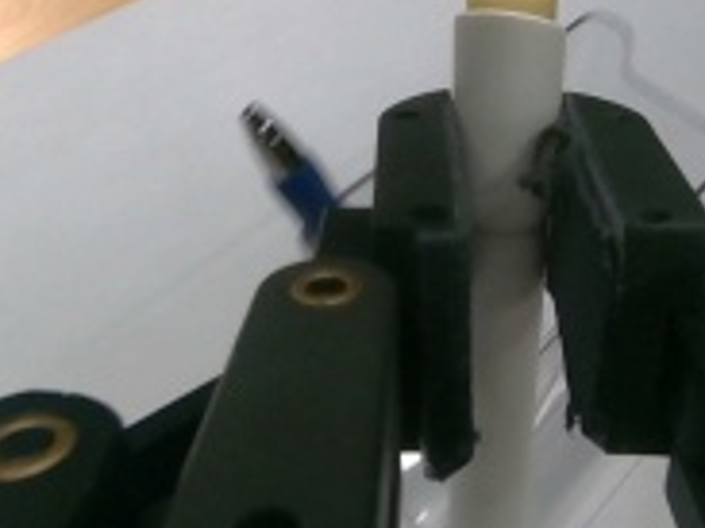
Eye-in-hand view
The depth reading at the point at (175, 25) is 38.9 centimetres.
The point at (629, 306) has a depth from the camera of 8.2 centimetres.
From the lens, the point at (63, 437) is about 6.8 centimetres away.
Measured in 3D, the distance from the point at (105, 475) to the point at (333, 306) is 2.4 centimetres.
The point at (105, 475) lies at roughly 6.5 centimetres from the camera.
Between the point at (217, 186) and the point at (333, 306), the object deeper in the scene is the point at (217, 186).
